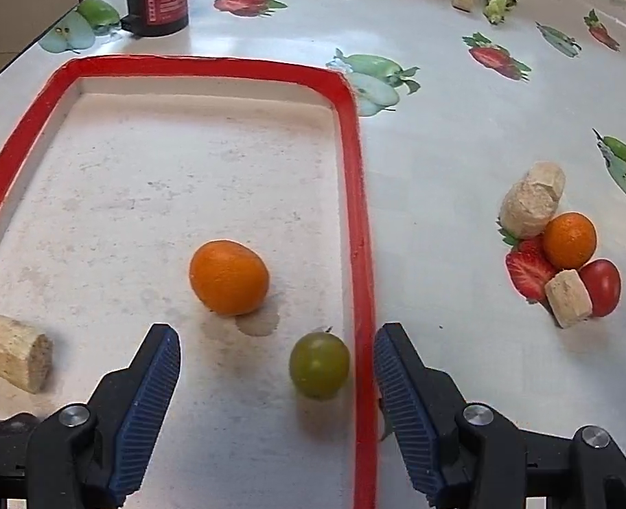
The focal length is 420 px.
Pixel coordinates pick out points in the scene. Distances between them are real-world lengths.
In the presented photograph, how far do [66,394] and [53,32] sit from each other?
308mm

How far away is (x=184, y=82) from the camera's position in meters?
0.27

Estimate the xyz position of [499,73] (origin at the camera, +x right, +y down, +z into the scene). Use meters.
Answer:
(0.190, -0.175, 0.366)

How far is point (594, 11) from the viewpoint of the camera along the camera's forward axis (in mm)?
529

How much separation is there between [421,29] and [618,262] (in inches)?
11.80

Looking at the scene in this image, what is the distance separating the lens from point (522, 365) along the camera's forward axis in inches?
8.00

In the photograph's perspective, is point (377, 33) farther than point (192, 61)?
Yes

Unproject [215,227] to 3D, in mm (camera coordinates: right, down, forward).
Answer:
(-52, -14, 221)

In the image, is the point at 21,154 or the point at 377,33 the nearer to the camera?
the point at 21,154

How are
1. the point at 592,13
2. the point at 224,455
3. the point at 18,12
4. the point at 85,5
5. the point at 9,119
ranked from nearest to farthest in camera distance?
the point at 224,455 → the point at 9,119 → the point at 85,5 → the point at 592,13 → the point at 18,12

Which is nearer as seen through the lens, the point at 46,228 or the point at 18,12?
the point at 46,228

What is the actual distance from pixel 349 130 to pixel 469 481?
21.9 centimetres

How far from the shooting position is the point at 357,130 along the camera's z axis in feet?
0.79

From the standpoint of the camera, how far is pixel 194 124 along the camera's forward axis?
0.858 ft

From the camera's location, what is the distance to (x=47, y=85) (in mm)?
228

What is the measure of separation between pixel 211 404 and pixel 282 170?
0.14 meters

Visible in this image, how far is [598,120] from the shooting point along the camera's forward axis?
0.36 meters

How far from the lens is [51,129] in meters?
0.24

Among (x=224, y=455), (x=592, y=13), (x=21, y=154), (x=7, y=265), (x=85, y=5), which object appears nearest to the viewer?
(x=224, y=455)

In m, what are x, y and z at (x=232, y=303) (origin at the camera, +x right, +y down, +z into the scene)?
(-0.034, 0.021, 0.178)

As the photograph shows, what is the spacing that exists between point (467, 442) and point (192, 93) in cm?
27.8

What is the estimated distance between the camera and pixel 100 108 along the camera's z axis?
0.26 meters

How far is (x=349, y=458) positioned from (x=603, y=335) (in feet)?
0.59
